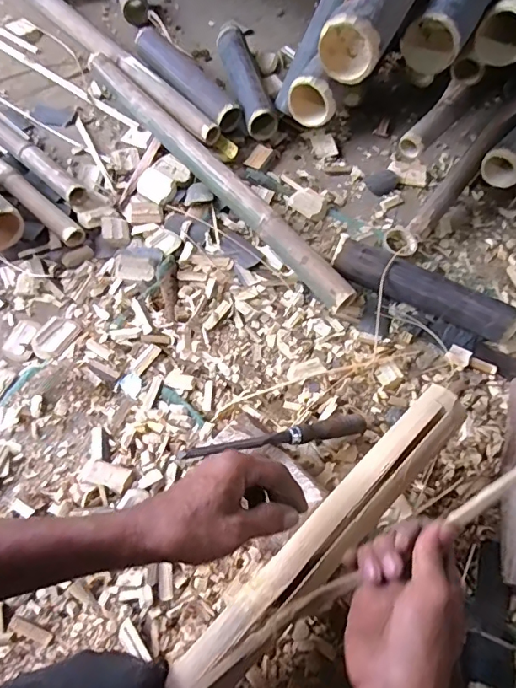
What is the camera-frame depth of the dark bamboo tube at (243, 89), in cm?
88.5
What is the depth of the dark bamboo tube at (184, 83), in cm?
87.2
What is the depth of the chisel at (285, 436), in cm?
57.4
